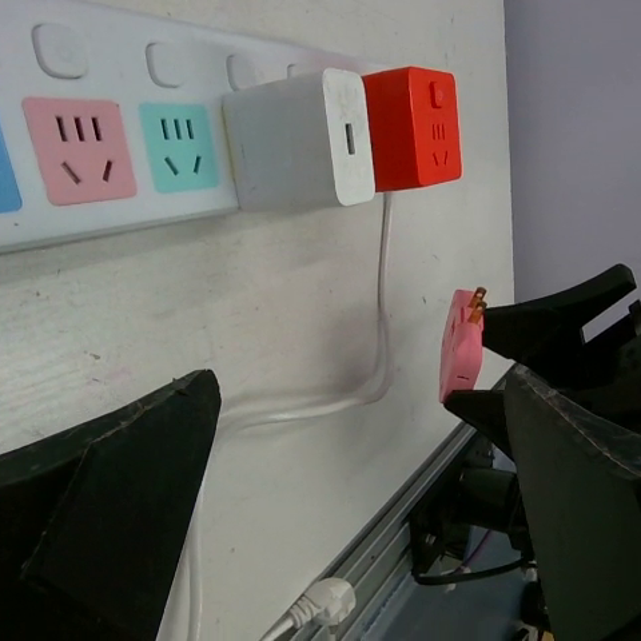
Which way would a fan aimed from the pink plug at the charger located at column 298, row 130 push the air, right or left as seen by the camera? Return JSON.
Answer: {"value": "left"}
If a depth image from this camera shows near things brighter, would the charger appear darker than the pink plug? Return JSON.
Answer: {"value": "no"}
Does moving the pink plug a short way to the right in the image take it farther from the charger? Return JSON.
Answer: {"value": "yes"}
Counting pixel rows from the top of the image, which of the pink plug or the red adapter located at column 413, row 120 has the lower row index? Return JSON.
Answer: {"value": "the red adapter"}
